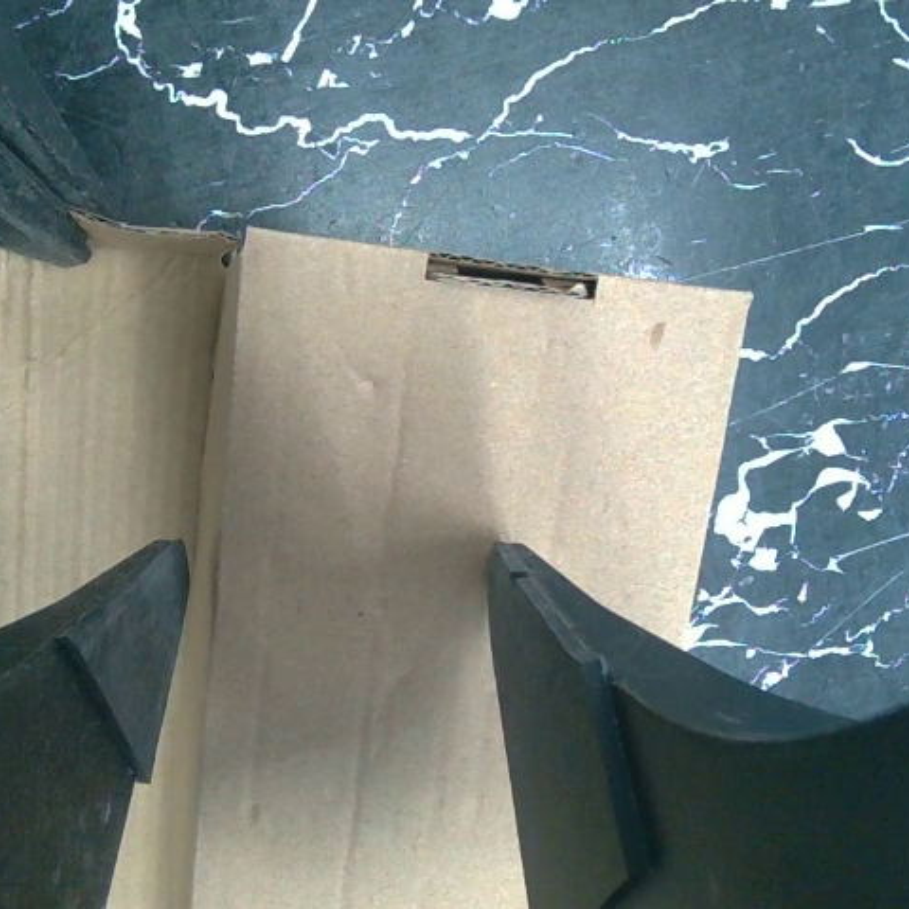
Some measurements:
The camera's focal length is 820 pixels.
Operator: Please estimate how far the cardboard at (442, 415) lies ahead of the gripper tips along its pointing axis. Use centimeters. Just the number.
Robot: 1.5
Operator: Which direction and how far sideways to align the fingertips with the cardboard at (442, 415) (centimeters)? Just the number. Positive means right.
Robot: +2.0
